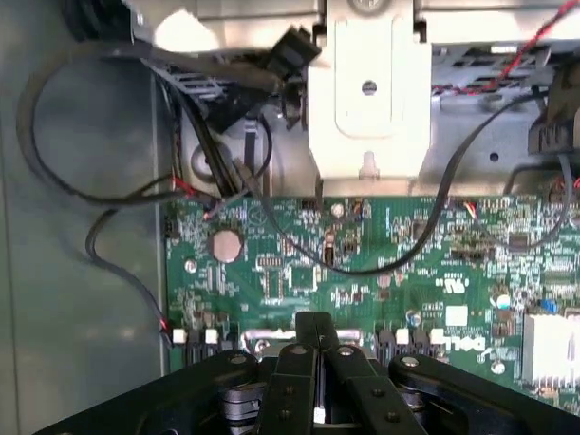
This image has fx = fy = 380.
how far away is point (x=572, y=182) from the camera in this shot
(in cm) 22.5 cm
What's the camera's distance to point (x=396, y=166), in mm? 149 mm
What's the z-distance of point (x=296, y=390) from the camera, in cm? 8.6 cm
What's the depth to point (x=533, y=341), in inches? 8.7 in
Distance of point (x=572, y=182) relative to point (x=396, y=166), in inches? 5.8 in
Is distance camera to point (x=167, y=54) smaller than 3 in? no
